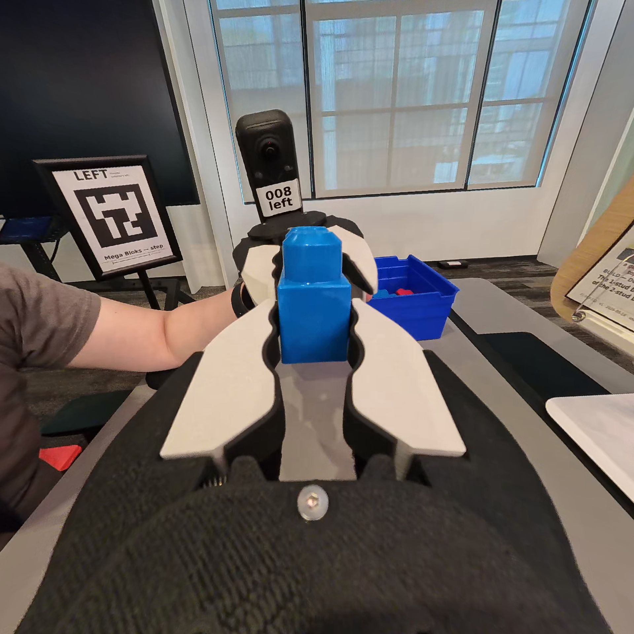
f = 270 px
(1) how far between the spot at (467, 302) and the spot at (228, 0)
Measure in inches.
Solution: 118 in
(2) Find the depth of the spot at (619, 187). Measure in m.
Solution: 2.40 m
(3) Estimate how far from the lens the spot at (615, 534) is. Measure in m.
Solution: 0.23 m
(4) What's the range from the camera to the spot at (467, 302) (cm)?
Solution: 61 cm
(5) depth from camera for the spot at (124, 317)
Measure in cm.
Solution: 38 cm
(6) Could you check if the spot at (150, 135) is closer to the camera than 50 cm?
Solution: no
